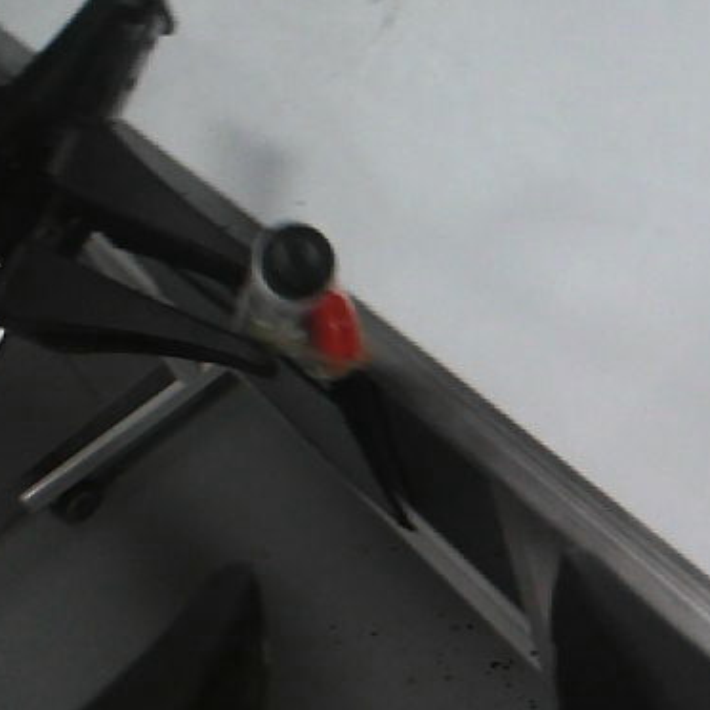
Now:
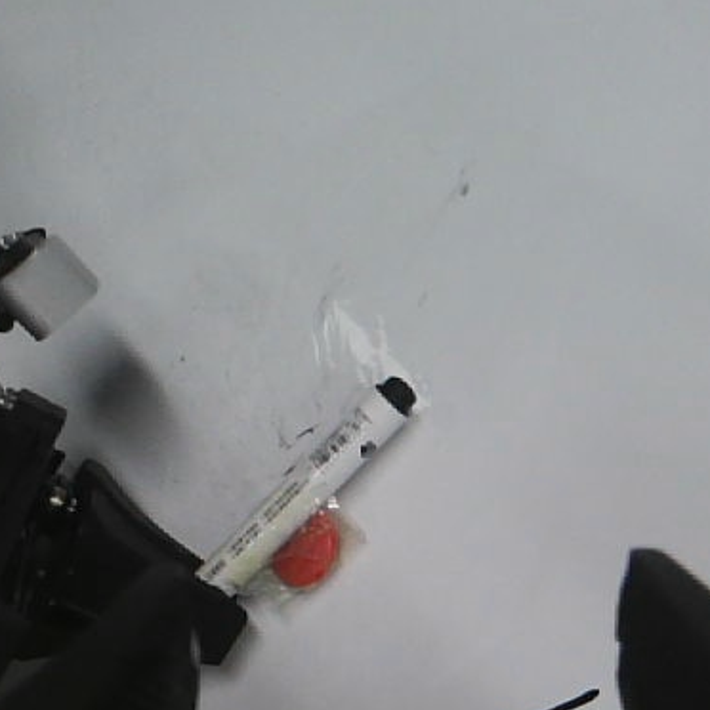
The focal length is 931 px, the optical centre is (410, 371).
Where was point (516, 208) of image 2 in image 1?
out of view
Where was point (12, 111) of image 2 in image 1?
out of view
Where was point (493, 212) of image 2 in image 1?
out of view
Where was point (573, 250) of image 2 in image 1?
out of view
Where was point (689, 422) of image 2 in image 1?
out of view
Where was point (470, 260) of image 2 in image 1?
out of view
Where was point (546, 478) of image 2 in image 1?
out of view
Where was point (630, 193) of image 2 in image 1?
out of view
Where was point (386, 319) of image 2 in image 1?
out of view
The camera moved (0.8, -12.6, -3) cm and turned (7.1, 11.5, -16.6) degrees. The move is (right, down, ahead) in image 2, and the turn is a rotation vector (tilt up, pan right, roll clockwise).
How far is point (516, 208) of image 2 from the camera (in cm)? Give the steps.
Match in image 1: out of view, so can't triangulate
Depth ≈ 34.1 cm
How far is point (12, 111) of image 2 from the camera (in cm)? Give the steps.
Match in image 1: out of view, so can't triangulate
Depth ≈ 50.3 cm
